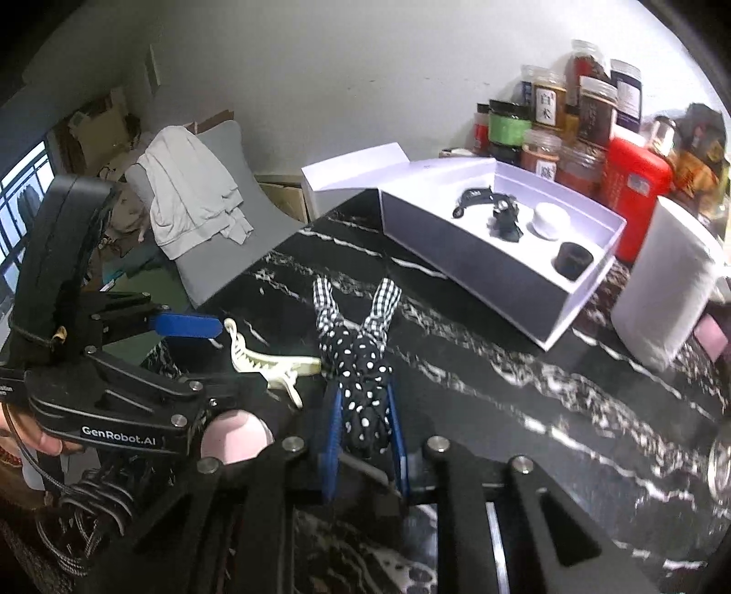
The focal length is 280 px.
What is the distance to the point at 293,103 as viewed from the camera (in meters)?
0.679

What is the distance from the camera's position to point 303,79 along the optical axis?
0.599m

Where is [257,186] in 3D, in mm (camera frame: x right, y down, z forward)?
(-373, -463, 877)

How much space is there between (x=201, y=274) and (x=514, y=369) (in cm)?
84.8

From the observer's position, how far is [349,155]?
48.8cm

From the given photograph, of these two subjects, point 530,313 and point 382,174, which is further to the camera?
point 382,174

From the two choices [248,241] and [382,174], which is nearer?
[382,174]

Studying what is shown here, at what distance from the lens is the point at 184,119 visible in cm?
109.5

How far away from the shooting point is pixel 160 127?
1.349 m

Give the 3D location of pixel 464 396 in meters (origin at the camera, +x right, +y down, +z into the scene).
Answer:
(0.070, 0.055, 0.177)

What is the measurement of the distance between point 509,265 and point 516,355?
0.069 m

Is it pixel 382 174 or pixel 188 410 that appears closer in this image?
pixel 188 410

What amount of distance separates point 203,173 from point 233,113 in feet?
1.327

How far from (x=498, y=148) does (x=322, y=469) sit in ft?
1.583

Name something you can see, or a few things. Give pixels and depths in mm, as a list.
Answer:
- open white cardboard box [484,261]: 210 mm

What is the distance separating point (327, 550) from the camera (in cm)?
11.8

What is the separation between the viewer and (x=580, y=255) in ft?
0.723

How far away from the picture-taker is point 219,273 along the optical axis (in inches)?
31.07
